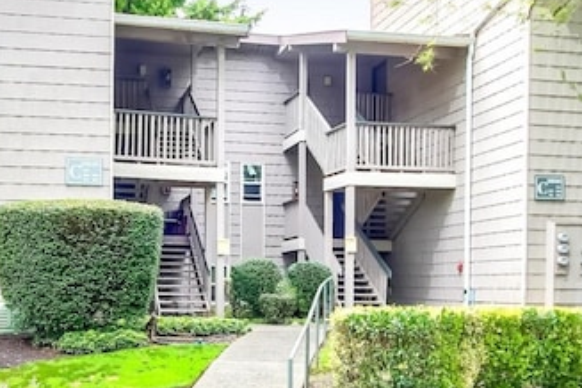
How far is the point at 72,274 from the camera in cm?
1116

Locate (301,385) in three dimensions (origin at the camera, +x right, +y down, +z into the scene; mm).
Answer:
(126, 2251, 8952)

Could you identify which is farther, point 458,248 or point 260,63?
point 260,63

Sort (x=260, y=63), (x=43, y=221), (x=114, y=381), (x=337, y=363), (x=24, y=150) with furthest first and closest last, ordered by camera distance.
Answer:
(x=260, y=63) > (x=24, y=150) > (x=43, y=221) > (x=114, y=381) > (x=337, y=363)

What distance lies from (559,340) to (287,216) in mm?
11088

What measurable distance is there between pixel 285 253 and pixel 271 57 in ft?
15.8

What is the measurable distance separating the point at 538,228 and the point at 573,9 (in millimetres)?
3866

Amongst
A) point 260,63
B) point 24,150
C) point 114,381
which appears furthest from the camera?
point 260,63

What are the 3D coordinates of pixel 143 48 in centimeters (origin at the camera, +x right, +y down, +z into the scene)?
(-332, -326, 1732)

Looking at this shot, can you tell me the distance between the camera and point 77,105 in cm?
1362

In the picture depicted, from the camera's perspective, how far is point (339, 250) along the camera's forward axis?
17.3m

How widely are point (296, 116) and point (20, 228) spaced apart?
8400mm

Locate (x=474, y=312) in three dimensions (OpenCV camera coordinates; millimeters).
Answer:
(1851, 1197, 7703)

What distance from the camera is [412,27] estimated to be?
61.6ft

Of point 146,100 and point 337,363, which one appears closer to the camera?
point 337,363

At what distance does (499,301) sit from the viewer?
14.0 meters

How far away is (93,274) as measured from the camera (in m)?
11.2

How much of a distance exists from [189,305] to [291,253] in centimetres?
355

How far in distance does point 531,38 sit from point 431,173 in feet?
11.7

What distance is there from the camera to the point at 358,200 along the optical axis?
16.8 metres

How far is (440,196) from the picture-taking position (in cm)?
1651

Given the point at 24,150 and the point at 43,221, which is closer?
the point at 43,221

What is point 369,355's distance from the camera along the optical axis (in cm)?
687
